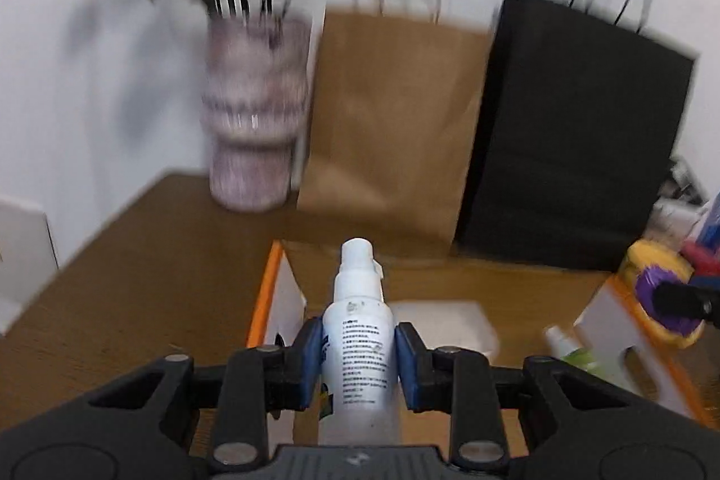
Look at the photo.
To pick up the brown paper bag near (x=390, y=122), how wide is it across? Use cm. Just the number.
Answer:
20.6
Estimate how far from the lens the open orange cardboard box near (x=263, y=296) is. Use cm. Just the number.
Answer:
28.1
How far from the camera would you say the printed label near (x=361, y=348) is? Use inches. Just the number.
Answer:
5.2
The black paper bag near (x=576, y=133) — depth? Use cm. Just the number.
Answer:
43.7
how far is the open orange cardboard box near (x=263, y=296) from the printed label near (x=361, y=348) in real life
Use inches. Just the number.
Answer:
6.4
